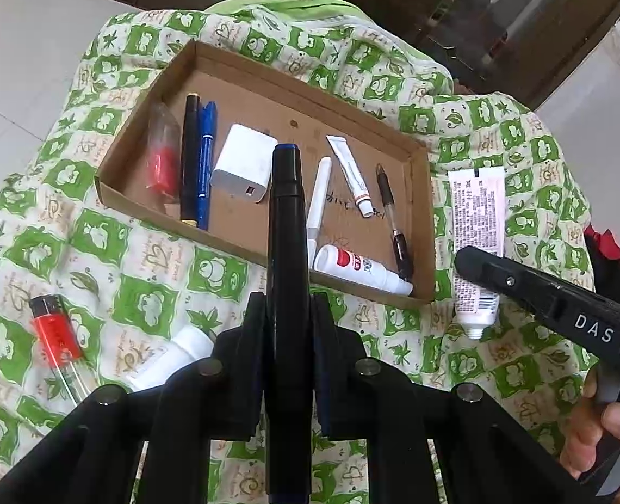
Prompt: From the marker located at (x=285, y=239), how far is the green cloth located at (x=140, y=271)? Roughly is fine.
Response: 6 inches

Prompt: Tell me how far into the scene the surface at (x=462, y=320) sits, measured from the camera. Roughly is fine.
Response: 7 inches

Prompt: Compared to the surface at (x=32, y=290), how much farther from the lens is the surface at (x=43, y=118)? Roughly is fine.
Response: 19 inches

Prompt: Which one is closer to the lens, the marker located at (x=285, y=239) or the green cloth located at (x=140, y=271), in this image?
Response: The marker

Prompt: Estimate, in the real 3D scene, the distance from the surface at (x=43, y=118) to the surface at (x=462, y=320). Roughly is fine.
Response: 40 inches

